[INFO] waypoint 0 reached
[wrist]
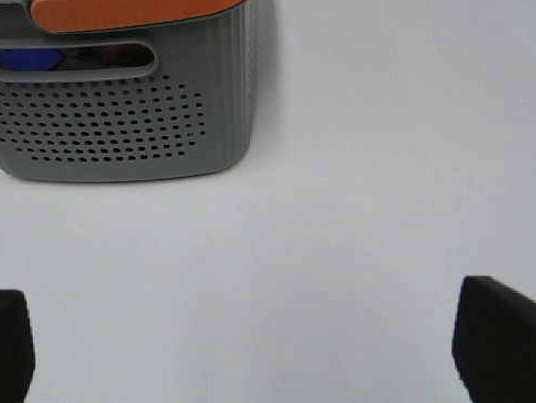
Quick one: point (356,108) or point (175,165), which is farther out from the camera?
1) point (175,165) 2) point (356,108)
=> 2
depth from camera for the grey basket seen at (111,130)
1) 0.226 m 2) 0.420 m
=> 2
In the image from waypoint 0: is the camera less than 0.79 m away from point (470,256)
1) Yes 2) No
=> 1
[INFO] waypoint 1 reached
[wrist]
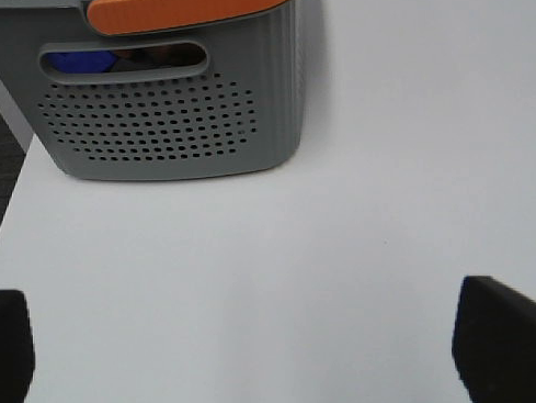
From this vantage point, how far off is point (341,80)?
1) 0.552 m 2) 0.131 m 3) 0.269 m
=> 1
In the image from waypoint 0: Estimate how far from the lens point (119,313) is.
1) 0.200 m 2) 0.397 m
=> 2
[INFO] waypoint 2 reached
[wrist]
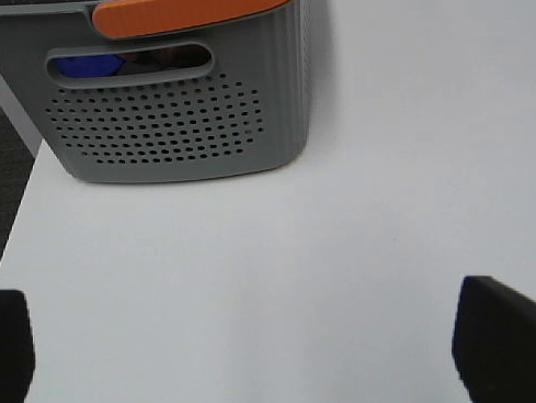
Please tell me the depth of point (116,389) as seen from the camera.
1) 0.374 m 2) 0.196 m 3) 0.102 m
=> 1
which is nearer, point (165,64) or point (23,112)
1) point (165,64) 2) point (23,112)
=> 1
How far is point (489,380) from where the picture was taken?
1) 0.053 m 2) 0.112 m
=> 2
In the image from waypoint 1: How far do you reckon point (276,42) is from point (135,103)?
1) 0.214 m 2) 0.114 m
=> 2
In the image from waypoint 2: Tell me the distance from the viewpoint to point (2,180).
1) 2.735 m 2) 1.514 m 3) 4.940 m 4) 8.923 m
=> 2
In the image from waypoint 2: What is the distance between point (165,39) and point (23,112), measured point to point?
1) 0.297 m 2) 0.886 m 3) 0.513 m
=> 1
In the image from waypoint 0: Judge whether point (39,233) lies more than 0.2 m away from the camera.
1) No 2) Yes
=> 2
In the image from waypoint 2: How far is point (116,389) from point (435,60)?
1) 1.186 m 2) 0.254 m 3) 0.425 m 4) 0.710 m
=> 3
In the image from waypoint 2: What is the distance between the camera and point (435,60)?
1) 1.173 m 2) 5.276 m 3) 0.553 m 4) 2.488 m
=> 3
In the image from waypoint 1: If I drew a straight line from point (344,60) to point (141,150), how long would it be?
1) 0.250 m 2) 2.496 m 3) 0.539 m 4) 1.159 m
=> 1
